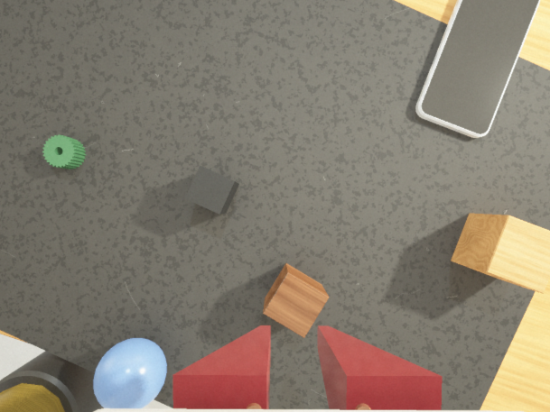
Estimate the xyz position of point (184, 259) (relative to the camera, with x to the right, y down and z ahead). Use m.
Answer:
(-0.086, 0.051, 0.282)

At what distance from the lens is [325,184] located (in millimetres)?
282

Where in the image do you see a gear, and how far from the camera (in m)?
(64, 152), 0.266 m

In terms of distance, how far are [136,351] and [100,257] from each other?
0.096 m

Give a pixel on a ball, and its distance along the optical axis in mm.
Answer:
(130, 374), 232 mm

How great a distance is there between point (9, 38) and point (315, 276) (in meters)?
0.368

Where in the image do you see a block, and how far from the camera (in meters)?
(294, 300), 0.243 meters

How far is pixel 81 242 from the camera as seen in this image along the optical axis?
11.11 inches

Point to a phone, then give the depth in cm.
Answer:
(477, 59), 27.3 cm

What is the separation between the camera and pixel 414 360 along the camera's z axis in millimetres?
284

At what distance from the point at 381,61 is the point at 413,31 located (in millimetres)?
41

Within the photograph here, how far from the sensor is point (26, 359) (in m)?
1.094

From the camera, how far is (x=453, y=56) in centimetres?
27.3

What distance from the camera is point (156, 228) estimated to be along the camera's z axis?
282 mm

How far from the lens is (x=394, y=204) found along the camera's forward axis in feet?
0.927

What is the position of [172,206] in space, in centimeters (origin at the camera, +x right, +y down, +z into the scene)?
(-9.8, 0.0, 28.2)

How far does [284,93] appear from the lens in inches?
11.07

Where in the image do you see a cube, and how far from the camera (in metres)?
(508, 250), 0.235 metres

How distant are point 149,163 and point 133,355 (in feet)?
0.548
